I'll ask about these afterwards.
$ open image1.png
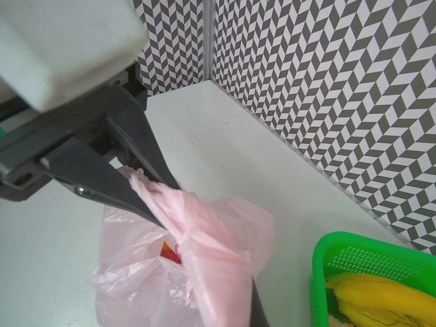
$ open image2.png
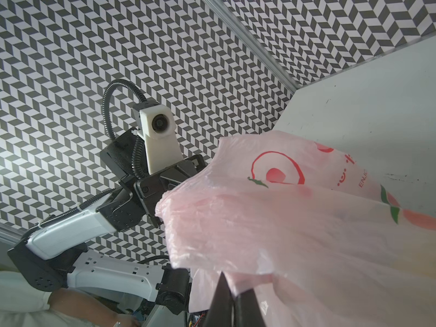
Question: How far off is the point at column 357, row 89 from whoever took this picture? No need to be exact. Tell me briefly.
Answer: Looks like 424 mm.

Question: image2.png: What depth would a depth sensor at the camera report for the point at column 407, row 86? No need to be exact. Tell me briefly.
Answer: It's about 317 mm away.

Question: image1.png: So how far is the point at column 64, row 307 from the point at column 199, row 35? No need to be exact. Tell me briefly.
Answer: Estimated: 784 mm.

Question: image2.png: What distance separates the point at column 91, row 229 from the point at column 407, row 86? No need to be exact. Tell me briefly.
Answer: Roughly 623 mm.

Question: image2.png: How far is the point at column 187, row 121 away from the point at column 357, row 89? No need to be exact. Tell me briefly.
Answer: My estimate is 548 mm.

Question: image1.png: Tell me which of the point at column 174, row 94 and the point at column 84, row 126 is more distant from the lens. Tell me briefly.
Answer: The point at column 174, row 94 is further.

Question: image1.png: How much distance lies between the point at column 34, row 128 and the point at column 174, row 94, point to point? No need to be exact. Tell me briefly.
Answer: Roughly 663 mm in a straight line.

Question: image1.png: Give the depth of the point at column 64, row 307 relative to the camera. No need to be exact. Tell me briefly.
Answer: Maybe 295 mm.

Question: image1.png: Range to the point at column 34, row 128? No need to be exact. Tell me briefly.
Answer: Approximately 88 mm.

